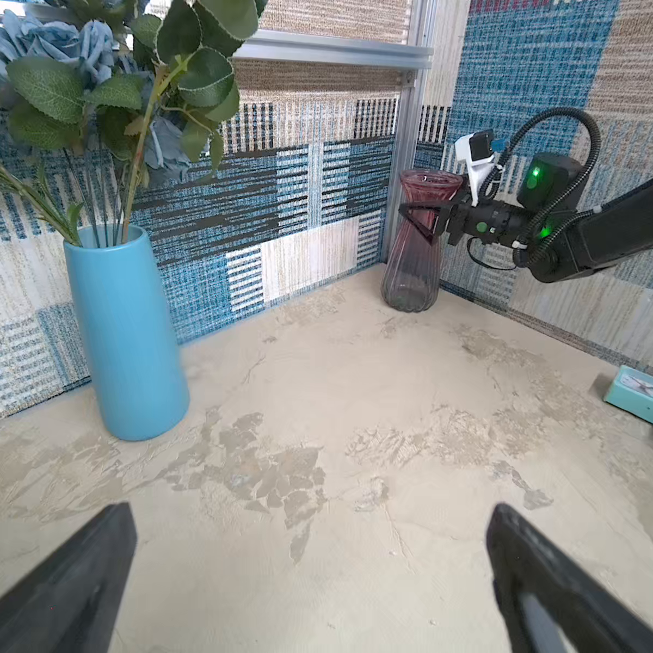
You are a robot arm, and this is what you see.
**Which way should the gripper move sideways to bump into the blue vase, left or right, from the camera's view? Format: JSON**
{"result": "left"}

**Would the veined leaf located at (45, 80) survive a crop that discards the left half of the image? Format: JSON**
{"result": "no"}

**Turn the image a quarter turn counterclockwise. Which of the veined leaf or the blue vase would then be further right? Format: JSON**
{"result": "the blue vase"}

